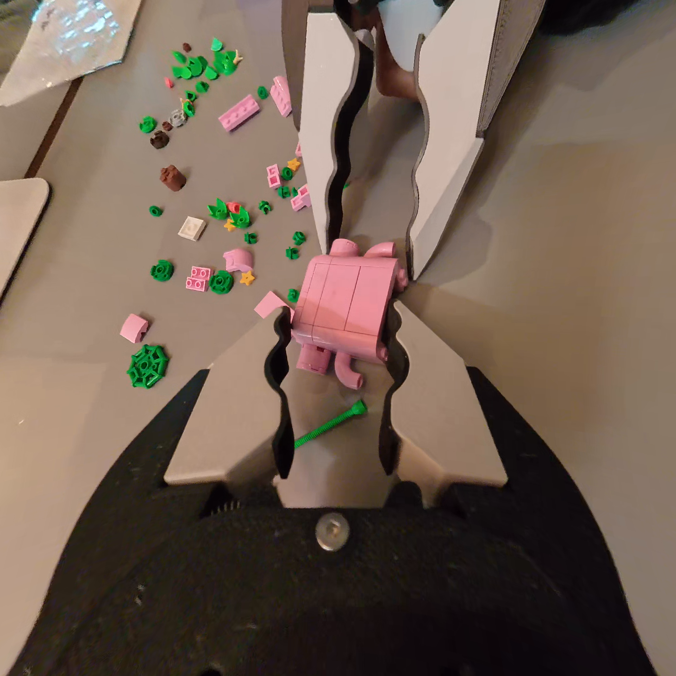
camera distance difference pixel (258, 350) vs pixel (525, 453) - 3.4 centimeters
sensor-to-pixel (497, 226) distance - 15.4 centimeters
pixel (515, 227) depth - 15.1 centimeters
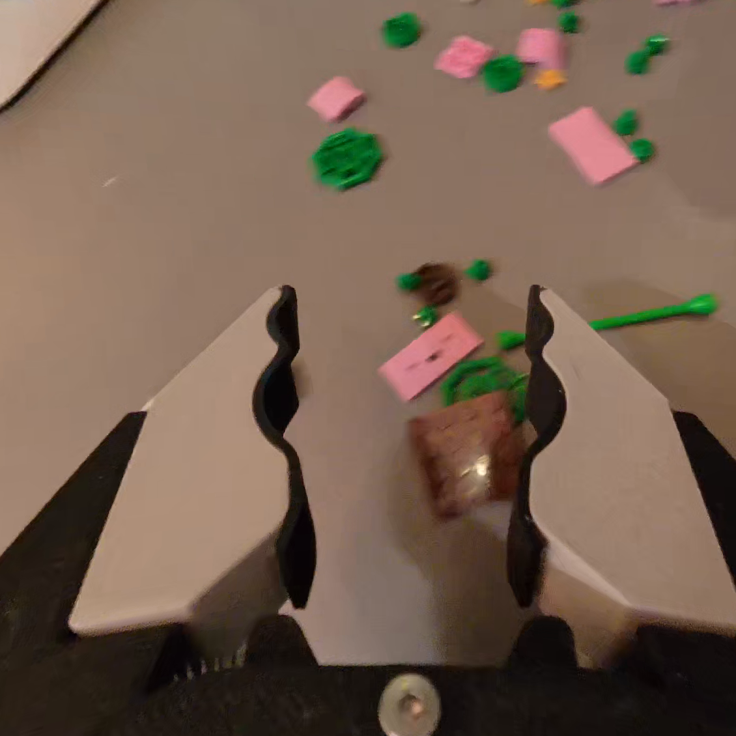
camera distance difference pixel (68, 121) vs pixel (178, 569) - 19.9 centimeters
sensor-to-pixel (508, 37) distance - 21.5 centimeters
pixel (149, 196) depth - 24.0 centimeters
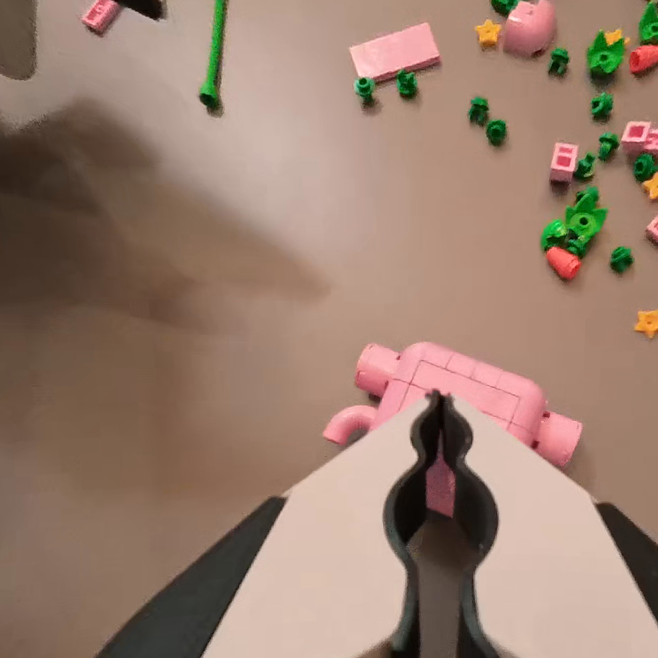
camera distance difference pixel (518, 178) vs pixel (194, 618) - 13.4 centimeters
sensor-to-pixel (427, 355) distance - 16.2 centimeters
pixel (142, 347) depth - 22.0 centimeters
